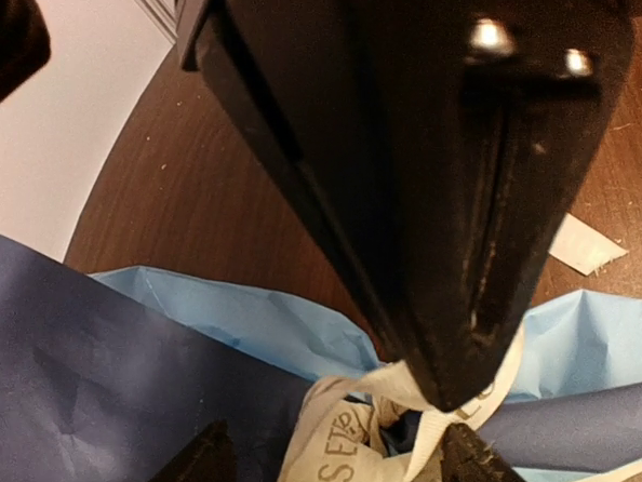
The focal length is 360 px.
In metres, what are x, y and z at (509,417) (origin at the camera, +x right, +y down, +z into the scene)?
(0.057, 0.053, 0.090)

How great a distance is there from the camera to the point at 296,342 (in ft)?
0.494

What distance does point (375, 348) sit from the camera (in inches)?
6.01

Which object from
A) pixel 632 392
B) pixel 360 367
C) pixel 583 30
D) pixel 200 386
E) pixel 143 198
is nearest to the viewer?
pixel 583 30

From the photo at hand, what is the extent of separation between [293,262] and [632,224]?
8.29 inches

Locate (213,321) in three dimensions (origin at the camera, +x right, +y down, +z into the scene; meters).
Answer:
(-0.050, 0.037, 0.160)

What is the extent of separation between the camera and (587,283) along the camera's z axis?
0.152 metres

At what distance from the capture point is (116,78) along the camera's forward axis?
19.38 inches

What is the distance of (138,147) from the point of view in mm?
415

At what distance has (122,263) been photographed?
0.319 meters

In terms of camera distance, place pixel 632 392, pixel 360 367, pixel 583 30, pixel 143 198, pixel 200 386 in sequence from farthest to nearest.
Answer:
pixel 143 198
pixel 360 367
pixel 200 386
pixel 632 392
pixel 583 30

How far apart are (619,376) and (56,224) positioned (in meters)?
0.561

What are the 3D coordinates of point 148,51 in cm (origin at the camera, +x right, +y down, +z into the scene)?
(-31.3, -34.5, 55.0)

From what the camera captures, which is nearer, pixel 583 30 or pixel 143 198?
pixel 583 30

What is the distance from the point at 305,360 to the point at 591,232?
0.165 metres

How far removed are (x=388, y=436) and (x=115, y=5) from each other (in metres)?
0.709

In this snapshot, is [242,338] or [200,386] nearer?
[200,386]

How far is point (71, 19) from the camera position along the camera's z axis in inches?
15.89

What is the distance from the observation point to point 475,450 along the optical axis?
7.1 cm

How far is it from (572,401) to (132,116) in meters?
0.588

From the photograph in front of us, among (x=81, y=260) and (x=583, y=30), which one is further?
(x=81, y=260)

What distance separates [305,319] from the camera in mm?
169

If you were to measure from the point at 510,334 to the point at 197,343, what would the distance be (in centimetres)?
10.2
